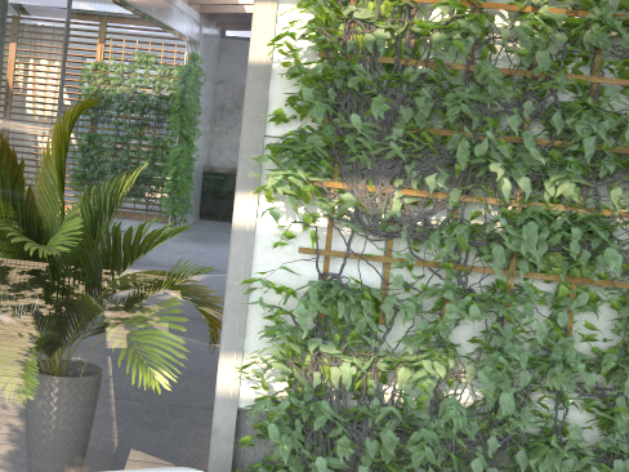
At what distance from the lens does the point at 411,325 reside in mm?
3944

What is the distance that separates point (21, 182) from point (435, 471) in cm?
171

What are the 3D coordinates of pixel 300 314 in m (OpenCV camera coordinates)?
(-0.05, 0.25, 3.68)

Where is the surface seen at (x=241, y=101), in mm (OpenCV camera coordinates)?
(-250, -463, 3901)

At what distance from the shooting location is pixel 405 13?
3696 millimetres

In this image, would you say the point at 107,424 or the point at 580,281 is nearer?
the point at 580,281

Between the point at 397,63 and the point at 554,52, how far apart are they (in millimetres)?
550

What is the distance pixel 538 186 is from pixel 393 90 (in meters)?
0.57

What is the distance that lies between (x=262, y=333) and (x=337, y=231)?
0.43 metres

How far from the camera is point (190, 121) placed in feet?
12.8

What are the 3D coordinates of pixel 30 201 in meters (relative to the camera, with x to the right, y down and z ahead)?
(-0.99, -0.12, 3.95)

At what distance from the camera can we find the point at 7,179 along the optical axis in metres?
3.94

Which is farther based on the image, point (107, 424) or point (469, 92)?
point (107, 424)

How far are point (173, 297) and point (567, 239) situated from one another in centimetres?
134

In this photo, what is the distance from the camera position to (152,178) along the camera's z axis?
3932 millimetres

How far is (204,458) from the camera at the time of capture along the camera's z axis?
402 centimetres

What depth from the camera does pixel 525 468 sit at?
150 inches

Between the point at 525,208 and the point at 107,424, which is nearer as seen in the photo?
the point at 525,208

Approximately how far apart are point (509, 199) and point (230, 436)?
1252mm

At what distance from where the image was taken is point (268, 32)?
383 centimetres

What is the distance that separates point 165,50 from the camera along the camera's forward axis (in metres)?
3.89
